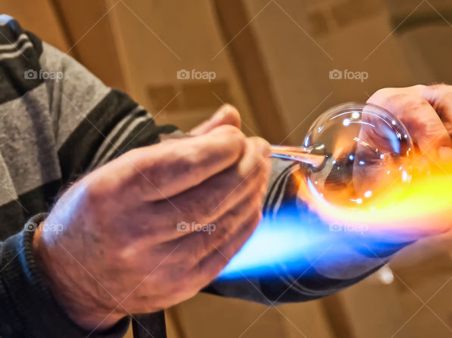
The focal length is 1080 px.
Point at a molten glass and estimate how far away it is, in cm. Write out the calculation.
Pixel: (354, 155)
Endpoints: (273, 155), (413, 148)
Apparent span = sqrt((413 - 273)^2 + (155 - 148)^2) = 140 px
Physical span: about 7.8 cm
Distance from the camera = focal length * physical span / apparent span = 1080 * 7.8 / 140 = 60.2 cm
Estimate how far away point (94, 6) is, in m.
0.83
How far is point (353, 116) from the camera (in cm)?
59.4
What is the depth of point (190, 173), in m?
0.50
